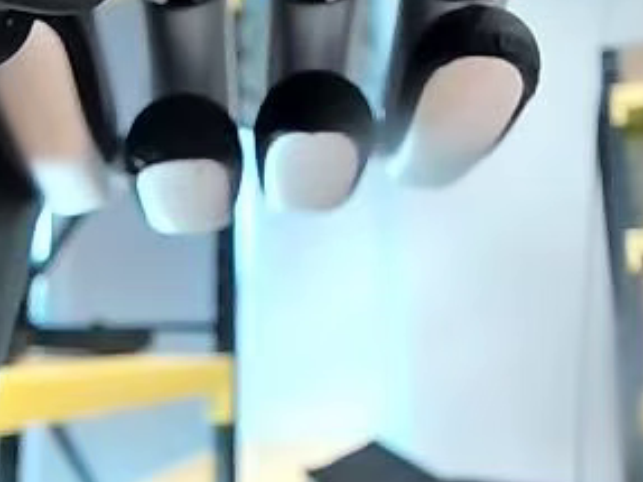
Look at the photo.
### How far away from the viewer does the spot at (375, 72) sit in centimetres? Return JSON.
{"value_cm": 11.4}

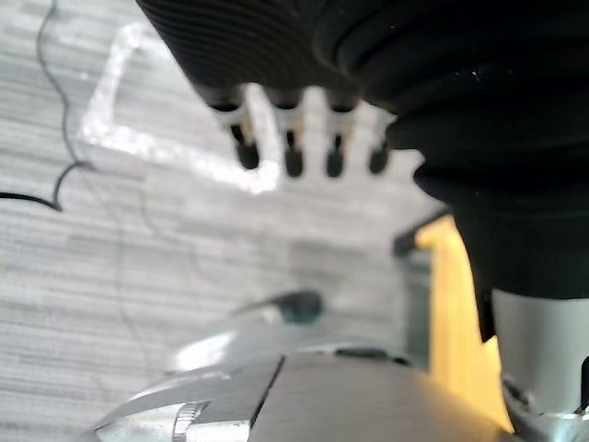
### How far away from the viewer does the floor seen at (111, 249) sit in centimetres? Return JSON.
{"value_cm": 49.5}

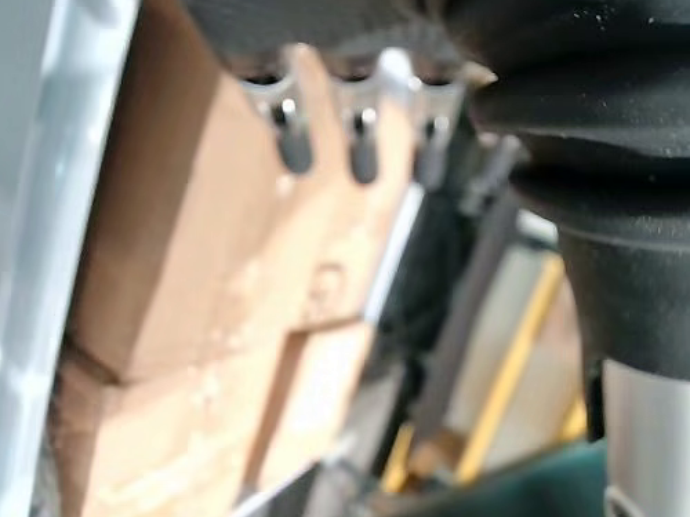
### How far away from the viewer does the spot at (424, 501) sit in centimetres? Return JSON.
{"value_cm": 17.8}

